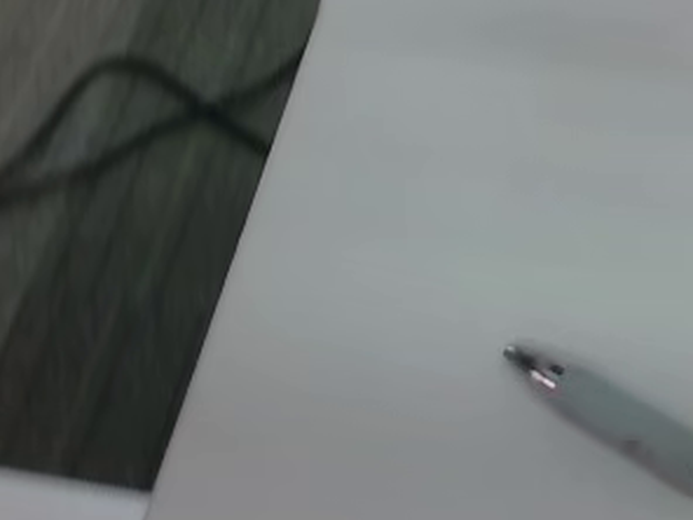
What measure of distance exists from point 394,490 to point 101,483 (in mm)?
996

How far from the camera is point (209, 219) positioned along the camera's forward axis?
1406 millimetres

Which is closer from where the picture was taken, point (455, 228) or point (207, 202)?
point (455, 228)

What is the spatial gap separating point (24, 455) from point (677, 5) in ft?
3.396

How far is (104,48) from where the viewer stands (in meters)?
1.542

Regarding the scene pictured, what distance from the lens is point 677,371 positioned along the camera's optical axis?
1.079 ft

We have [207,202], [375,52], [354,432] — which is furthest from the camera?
[207,202]

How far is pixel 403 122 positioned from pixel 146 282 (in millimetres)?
1023

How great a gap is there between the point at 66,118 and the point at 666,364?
124.0cm

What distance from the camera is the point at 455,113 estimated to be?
380 millimetres

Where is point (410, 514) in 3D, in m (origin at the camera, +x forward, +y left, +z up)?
(0.323, -0.015, -0.058)

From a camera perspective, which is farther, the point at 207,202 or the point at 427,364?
the point at 207,202

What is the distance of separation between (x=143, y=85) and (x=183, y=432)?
47.05 inches

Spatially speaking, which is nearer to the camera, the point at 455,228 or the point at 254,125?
the point at 455,228

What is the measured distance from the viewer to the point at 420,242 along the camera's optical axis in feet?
1.183

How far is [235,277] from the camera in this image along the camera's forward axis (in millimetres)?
365

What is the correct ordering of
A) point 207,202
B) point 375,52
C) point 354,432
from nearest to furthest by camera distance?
point 354,432 < point 375,52 < point 207,202

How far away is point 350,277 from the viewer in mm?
359

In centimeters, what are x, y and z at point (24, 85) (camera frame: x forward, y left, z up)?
(153.8, 33.8, 18.5)

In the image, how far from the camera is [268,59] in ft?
4.904

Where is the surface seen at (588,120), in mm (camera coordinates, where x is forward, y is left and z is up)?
(371, -64, 37)

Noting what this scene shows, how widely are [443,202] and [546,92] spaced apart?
0.143 ft

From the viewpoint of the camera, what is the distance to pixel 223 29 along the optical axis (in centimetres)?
152.6
